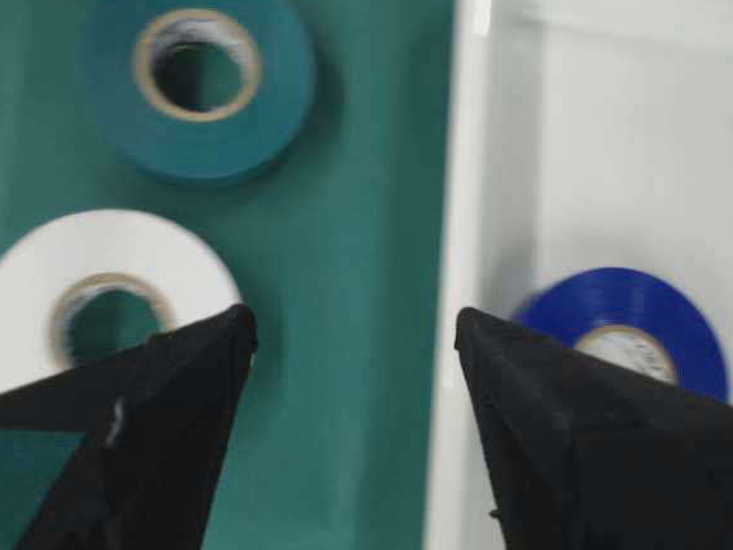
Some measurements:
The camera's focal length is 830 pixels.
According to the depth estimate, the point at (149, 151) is 25.4 centimeters from the camera.
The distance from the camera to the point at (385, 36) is 29.3 centimeters.
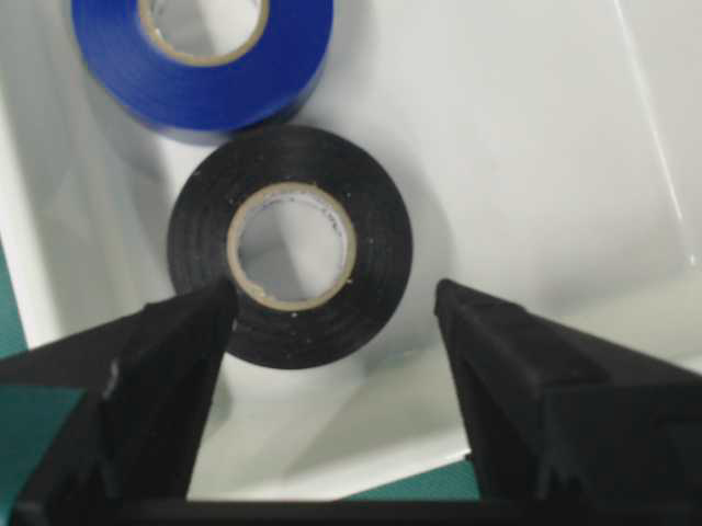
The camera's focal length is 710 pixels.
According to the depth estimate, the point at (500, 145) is 23.3 centimeters from the camera.
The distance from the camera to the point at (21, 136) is 18.1 centimeters.
